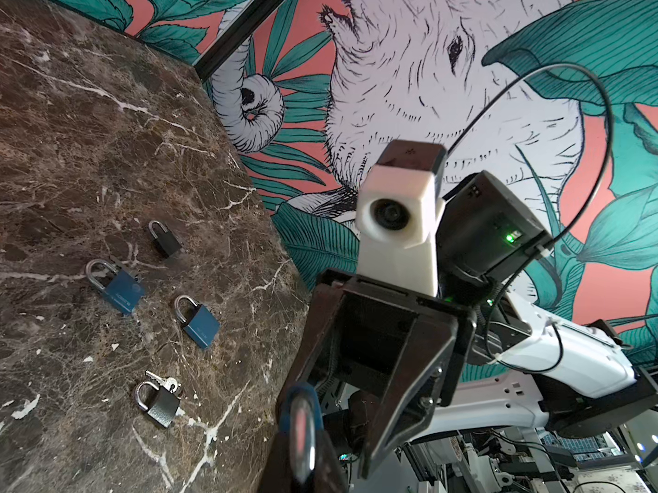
Depth check: which is nearer the camera, the small black padlock at (167, 244) or the big blue padlock at (124, 291)? Tell me briefly.
Answer: The big blue padlock is the nearer one.
For the log: distance between the dark grey padlock at (161, 410) and the big blue padlock at (124, 291) (centimetres)? Tell me briefly.
Answer: Around 12.8 centimeters.
How long is the big blue padlock at (124, 291), measured along its longest visible side (centimetres)? Tell me briefly.
Answer: It measures roughly 6.6 centimeters.
